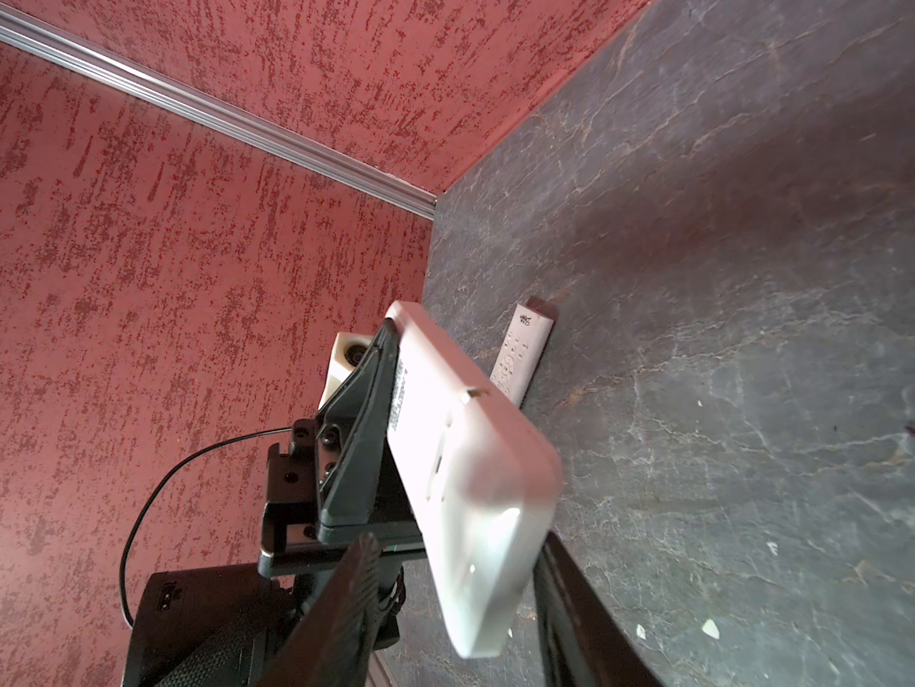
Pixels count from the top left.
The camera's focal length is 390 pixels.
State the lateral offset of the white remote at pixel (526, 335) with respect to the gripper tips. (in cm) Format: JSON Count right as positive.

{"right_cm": 8.4}

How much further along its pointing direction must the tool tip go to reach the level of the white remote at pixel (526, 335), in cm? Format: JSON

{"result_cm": 29.6}

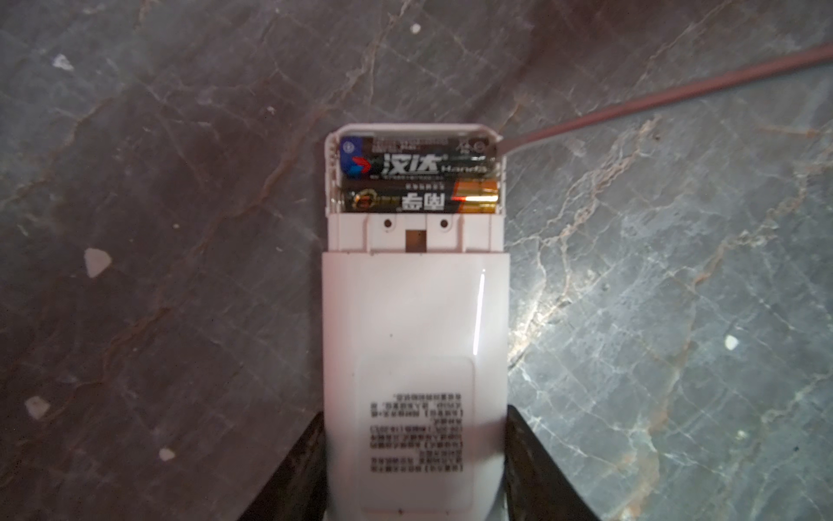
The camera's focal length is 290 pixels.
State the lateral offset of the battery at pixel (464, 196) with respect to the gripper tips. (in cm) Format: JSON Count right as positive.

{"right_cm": 1.6}

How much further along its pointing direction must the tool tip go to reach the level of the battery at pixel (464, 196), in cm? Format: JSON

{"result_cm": 2.1}

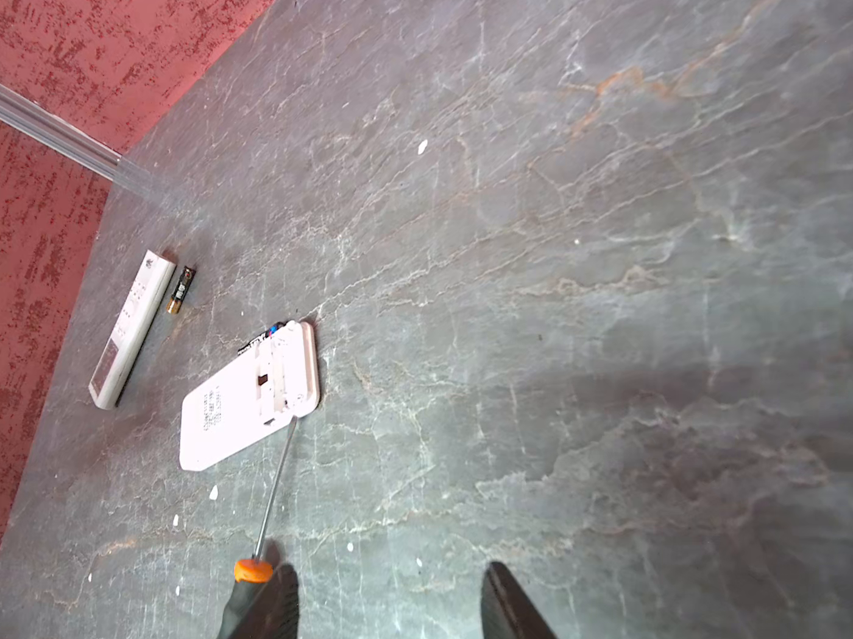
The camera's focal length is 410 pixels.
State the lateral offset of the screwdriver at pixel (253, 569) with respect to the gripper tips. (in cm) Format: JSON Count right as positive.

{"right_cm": -6.6}

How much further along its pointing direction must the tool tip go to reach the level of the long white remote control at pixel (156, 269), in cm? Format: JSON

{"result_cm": 34.4}

